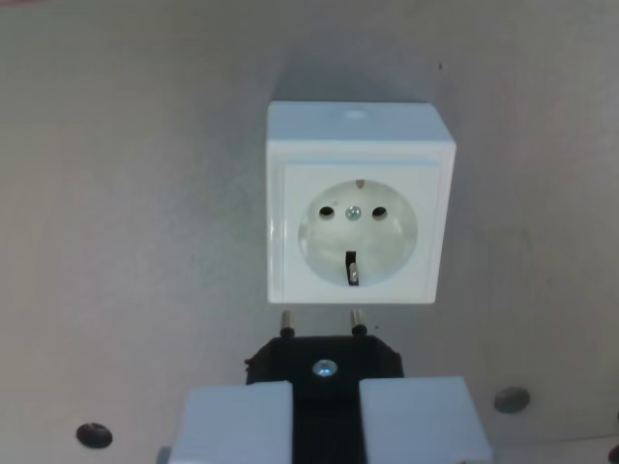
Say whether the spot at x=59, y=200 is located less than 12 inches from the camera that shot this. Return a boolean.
True
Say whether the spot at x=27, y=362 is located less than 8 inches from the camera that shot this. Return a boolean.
False
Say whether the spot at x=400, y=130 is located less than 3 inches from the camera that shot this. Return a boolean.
False
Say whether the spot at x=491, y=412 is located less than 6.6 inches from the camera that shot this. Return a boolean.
False
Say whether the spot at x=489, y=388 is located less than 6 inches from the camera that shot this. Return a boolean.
False
